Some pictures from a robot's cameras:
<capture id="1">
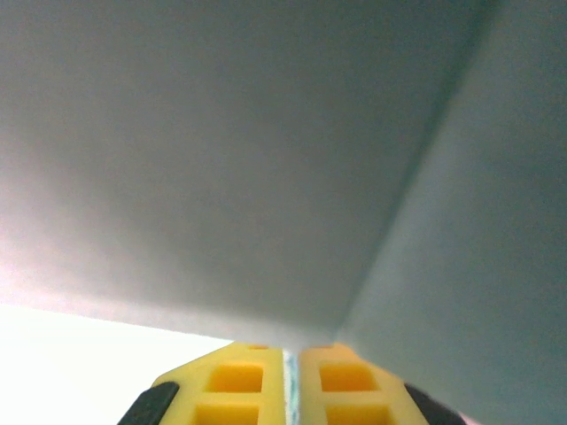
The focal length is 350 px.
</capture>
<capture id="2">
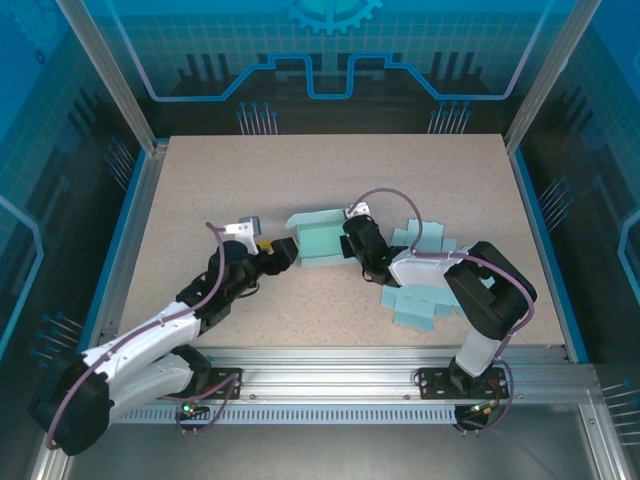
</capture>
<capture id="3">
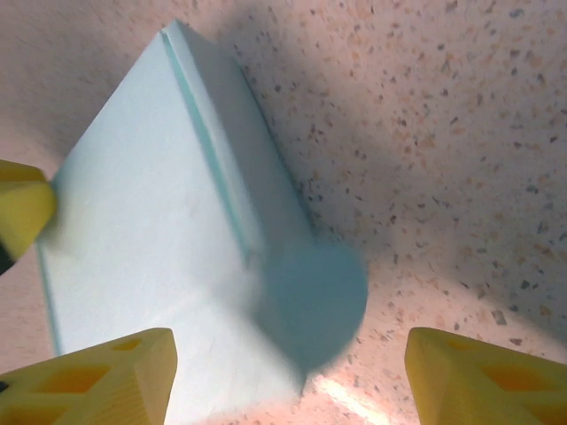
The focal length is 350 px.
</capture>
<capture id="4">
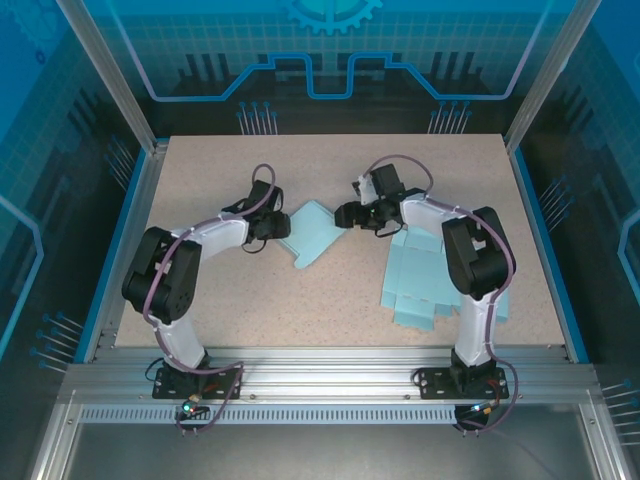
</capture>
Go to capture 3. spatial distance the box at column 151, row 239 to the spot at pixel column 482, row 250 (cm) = 12
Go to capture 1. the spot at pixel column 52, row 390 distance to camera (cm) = 15
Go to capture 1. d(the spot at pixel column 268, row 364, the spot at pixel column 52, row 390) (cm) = 13
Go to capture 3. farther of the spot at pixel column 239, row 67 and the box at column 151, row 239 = spot at pixel column 239, row 67
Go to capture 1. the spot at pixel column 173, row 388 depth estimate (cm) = 6
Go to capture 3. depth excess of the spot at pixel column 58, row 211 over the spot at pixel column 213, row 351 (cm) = 6
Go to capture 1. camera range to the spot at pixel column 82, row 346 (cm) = 16
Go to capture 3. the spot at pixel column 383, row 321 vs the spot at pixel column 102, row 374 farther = spot at pixel column 383, row 321
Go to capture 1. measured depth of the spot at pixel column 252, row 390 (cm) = 7
